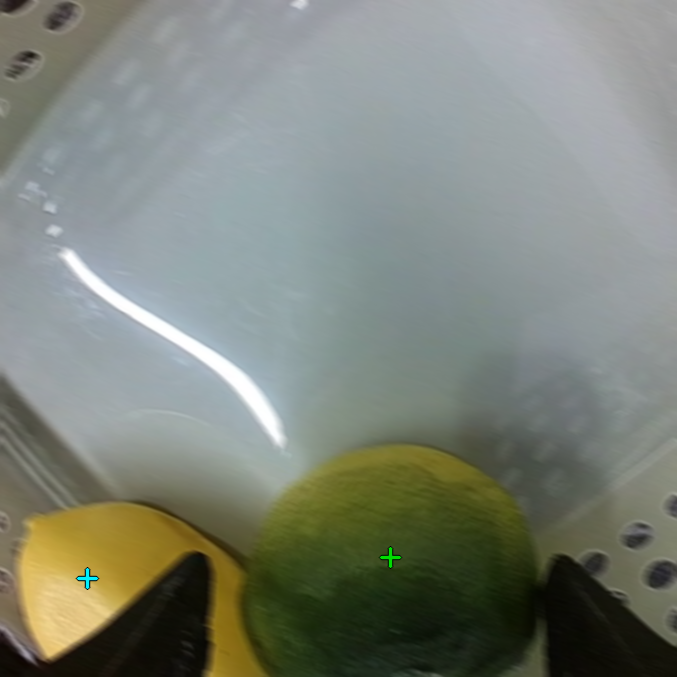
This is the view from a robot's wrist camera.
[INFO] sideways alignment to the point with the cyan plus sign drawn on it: left 7 centimetres
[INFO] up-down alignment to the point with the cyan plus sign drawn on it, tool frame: down 1 centimetre
